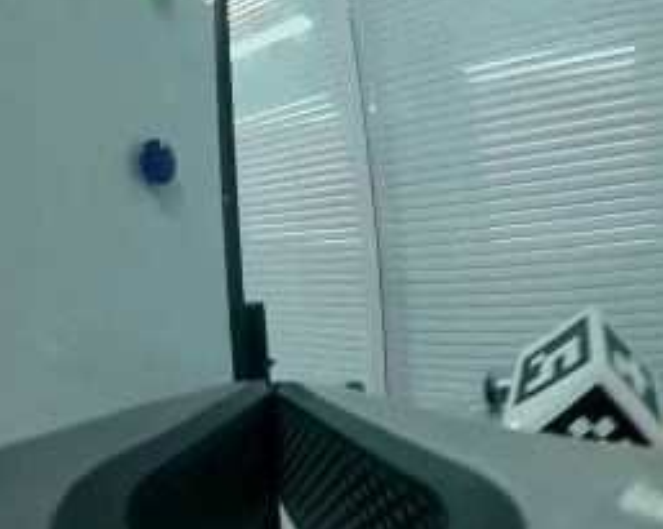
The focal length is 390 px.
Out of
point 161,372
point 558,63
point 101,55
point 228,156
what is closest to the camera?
point 101,55

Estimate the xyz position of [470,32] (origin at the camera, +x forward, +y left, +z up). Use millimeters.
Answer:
(642, -277, 422)

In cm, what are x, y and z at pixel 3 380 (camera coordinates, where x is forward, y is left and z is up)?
(13.5, 13.8, -5.8)

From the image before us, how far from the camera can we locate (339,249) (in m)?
0.789

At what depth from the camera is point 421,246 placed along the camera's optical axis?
0.730 meters

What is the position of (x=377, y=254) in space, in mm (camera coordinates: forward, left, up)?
(757, -89, 19)

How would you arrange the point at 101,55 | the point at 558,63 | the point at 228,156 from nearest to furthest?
the point at 101,55, the point at 228,156, the point at 558,63

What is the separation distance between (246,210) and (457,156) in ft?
1.573

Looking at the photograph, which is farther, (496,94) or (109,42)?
(496,94)

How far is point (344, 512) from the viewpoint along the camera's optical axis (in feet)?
0.281

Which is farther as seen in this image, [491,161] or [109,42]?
[491,161]

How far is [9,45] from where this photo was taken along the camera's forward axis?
0.413 feet

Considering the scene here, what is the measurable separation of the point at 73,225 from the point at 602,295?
2.408ft

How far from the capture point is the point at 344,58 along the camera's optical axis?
0.738 meters

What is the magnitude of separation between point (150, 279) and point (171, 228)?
1.54 inches

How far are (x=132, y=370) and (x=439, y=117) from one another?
66.5cm

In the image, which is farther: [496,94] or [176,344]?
[496,94]

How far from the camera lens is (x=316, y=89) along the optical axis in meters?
0.786

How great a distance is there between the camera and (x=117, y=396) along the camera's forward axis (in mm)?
198

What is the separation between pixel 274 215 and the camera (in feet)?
2.791

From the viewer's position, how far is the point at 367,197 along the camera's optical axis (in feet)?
2.465

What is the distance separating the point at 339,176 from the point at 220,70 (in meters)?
0.494

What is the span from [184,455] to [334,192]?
734 mm
